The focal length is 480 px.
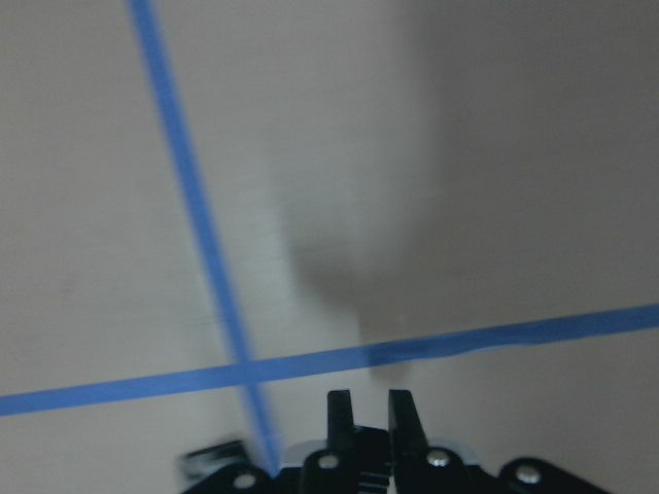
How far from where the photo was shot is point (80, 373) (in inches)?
8.75

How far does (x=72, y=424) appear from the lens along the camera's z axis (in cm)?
22.7

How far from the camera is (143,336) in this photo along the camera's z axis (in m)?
0.216

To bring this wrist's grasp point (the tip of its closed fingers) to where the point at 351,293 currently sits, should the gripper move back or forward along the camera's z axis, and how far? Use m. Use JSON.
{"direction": "forward", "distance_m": 0.042}

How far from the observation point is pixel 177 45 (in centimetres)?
19.3

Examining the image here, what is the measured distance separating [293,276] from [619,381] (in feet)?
0.465

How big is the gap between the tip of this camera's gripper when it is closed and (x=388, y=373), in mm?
48

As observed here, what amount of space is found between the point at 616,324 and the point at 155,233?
19.6 centimetres

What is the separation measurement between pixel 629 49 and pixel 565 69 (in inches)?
0.92

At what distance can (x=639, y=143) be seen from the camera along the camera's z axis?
181 millimetres

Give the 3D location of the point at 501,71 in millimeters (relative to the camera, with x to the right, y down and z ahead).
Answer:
(65, -68, 182)

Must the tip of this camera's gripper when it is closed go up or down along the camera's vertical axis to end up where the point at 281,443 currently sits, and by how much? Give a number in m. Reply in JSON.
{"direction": "down", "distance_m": 0.031}

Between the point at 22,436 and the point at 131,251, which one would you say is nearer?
the point at 131,251

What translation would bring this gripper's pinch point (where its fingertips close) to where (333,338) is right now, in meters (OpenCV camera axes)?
(-0.012, -0.019, 0.046)

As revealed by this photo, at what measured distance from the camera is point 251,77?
192 mm

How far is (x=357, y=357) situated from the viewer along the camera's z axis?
207mm

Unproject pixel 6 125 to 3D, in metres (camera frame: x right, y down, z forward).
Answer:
(-0.141, -0.054, 0.206)

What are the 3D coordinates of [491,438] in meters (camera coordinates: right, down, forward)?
(0.069, 0.082, 0.207)

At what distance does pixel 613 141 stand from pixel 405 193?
3.19 inches

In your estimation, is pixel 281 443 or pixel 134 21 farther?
pixel 281 443

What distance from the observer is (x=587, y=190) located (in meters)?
0.186

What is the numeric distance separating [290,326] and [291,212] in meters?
0.050

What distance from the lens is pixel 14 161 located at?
8.21 inches
